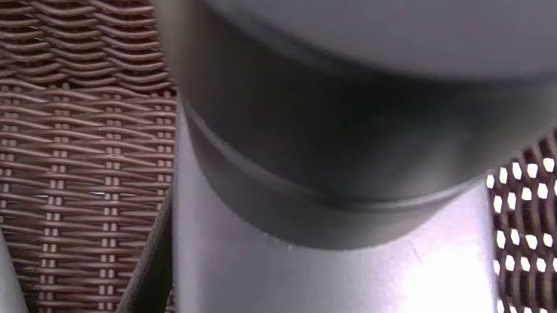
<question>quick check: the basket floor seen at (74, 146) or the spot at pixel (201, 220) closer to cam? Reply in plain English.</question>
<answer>Comparing how far the basket floor seen at (74, 146) and the spot at pixel (201, 220) are from the camera, the nearer is the spot at pixel (201, 220).</answer>
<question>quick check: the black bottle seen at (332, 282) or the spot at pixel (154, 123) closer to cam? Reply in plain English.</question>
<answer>Comparing how far the black bottle seen at (332, 282) and the spot at pixel (154, 123) are from the camera, the nearer is the black bottle seen at (332, 282).</answer>
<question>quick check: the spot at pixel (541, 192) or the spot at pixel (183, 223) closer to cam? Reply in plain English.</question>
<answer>Comparing how far the spot at pixel (541, 192) and the spot at pixel (183, 223) are from the camera, the nearer is the spot at pixel (183, 223).</answer>
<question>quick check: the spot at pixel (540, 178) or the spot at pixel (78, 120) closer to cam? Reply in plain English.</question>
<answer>Comparing how far the spot at pixel (540, 178) and the spot at pixel (78, 120) are from the camera, the nearer is the spot at pixel (540, 178).</answer>
